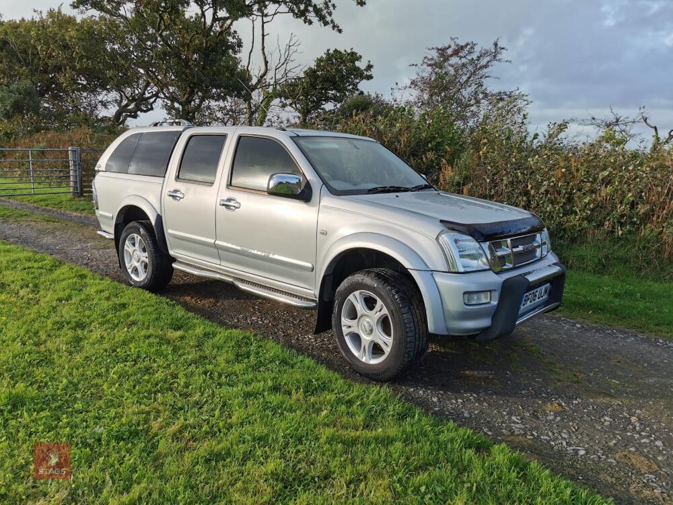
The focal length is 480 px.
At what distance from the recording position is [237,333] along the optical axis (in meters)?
4.20

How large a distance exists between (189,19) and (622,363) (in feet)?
75.8

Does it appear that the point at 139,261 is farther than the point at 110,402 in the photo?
Yes

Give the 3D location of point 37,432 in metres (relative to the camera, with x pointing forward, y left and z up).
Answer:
(2.68, 1.68, -1.01)

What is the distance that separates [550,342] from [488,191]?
426 centimetres

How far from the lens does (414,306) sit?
342 centimetres

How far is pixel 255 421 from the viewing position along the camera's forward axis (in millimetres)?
2848

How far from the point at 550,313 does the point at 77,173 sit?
13.4 metres

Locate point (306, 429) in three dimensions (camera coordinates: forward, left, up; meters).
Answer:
(2.80, 0.18, -1.04)

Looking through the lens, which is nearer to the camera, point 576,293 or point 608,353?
point 608,353

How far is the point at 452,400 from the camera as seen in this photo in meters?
3.46

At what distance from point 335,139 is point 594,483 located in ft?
11.6

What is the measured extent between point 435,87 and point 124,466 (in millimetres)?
19788

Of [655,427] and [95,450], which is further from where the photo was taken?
[655,427]

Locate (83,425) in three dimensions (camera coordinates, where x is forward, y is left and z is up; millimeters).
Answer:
(2760, 1467, -1000)

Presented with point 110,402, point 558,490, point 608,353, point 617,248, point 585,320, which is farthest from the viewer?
point 617,248

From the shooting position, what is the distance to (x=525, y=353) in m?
4.39

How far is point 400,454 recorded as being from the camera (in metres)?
2.61

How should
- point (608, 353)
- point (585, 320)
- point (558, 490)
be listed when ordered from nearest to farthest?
point (558, 490), point (608, 353), point (585, 320)

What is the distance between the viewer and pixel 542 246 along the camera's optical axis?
161 inches

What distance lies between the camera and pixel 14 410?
2.88 m

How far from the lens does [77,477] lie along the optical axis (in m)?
2.35

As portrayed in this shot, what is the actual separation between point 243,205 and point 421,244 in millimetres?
1828
